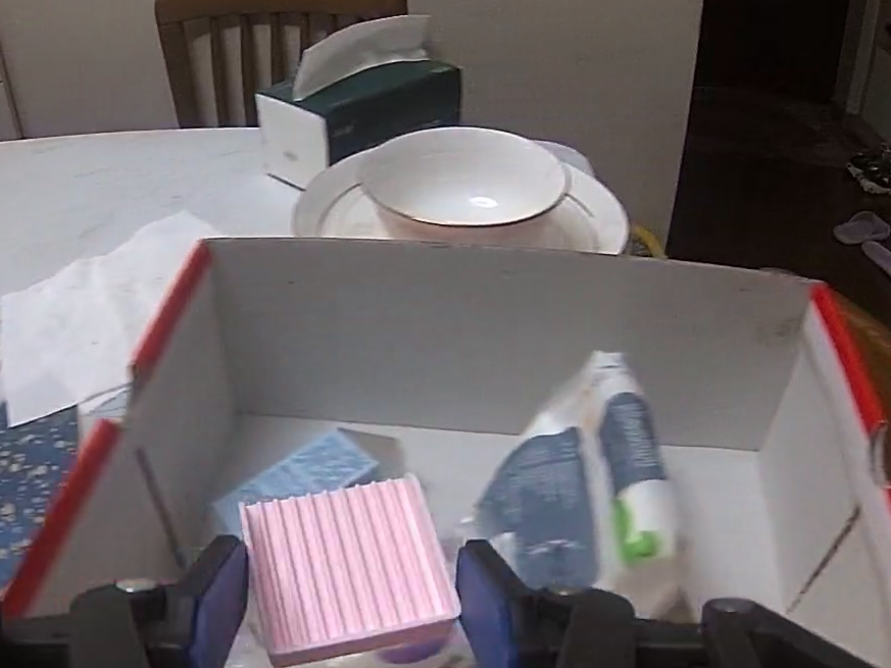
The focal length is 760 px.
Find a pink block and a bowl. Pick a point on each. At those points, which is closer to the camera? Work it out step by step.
Pink block: pixel (351, 571), depth ≈ 15.1 cm
Bowl: pixel (442, 175), depth ≈ 44.3 cm
Depths: 15.1 < 44.3
Closer to the camera: pink block
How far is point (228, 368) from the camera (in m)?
0.375
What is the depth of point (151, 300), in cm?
48.6
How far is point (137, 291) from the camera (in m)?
0.495
